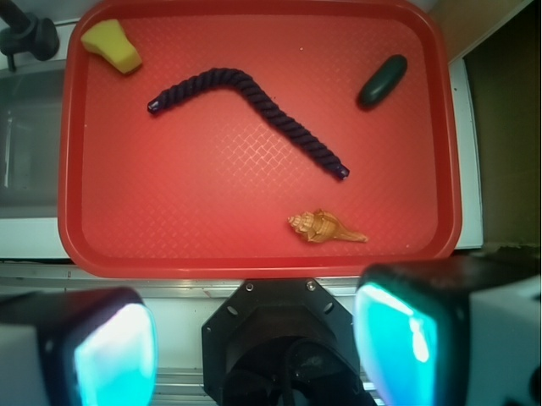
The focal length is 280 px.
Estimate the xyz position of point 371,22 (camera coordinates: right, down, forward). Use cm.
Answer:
(12.4, -20.2, 29.0)

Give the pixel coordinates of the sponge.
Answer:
[111,45]

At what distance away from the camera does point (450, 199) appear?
0.27 metres

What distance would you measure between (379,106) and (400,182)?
82mm

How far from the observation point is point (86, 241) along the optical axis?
0.27m

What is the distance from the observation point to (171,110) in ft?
0.92

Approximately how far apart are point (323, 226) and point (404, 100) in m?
0.16

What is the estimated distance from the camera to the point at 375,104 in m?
0.28

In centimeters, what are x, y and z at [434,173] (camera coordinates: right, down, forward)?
(18.4, -3.5, 28.1)

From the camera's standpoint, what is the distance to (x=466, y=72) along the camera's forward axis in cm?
29.6

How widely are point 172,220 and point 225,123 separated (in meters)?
0.11

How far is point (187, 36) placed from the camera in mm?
285

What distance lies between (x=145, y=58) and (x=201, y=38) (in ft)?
0.20

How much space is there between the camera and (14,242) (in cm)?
28.1

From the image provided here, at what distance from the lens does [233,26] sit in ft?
0.94
